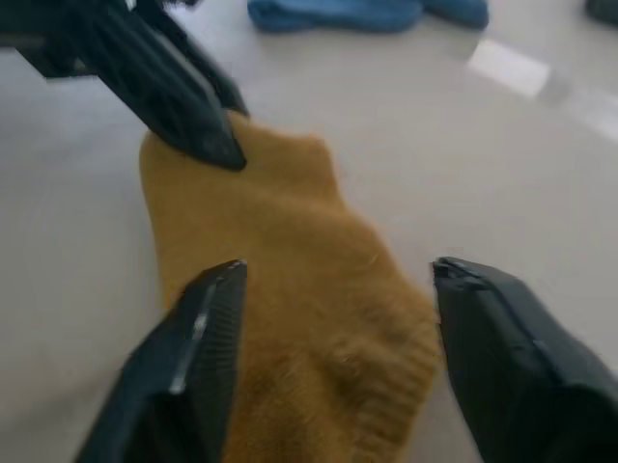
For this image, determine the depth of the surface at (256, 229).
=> 13.7 centimetres.
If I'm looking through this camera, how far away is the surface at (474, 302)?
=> 7.4 centimetres.
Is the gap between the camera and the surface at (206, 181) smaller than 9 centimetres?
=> No.
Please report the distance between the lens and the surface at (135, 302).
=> 12.1 centimetres.
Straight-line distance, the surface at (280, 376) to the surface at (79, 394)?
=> 5.8 centimetres.
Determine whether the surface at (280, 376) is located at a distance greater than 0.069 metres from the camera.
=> Yes.
